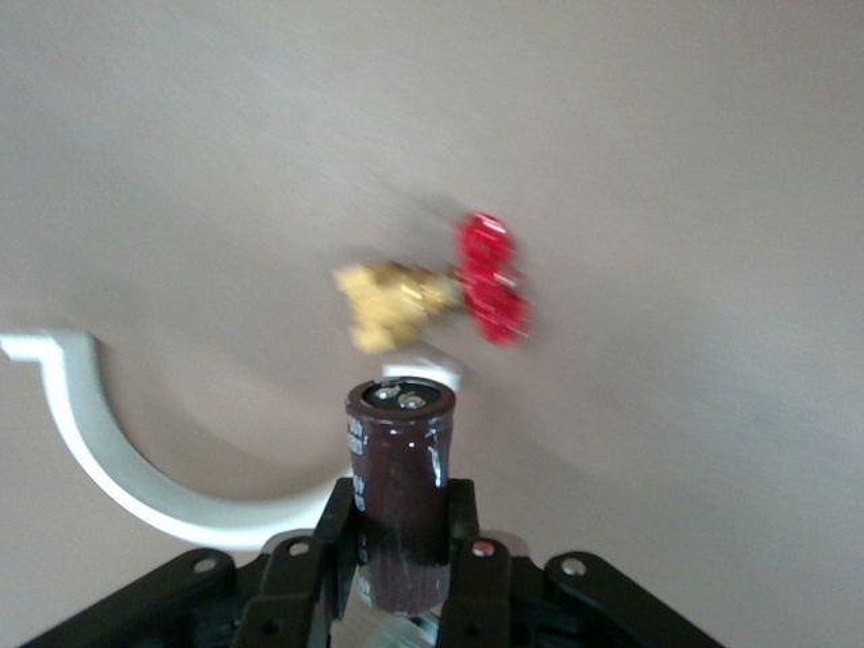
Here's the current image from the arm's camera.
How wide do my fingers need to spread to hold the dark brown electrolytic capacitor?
2.4 cm
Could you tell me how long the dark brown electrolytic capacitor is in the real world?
6.5 cm
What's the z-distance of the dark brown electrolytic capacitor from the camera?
13.0 cm
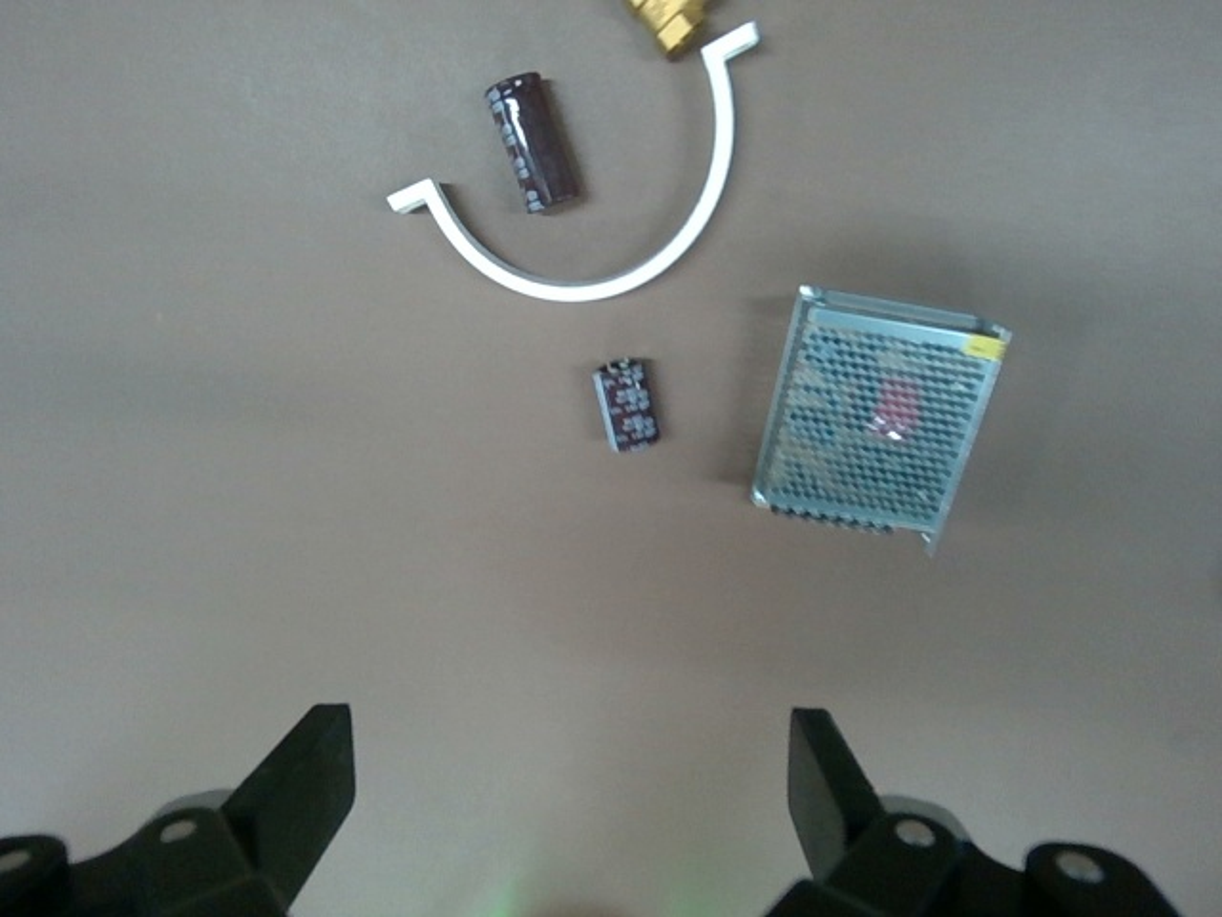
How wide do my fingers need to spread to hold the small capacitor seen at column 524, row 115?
2.7 cm
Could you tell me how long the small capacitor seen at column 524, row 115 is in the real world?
6.1 cm
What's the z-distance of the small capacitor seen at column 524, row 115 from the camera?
35.8 cm
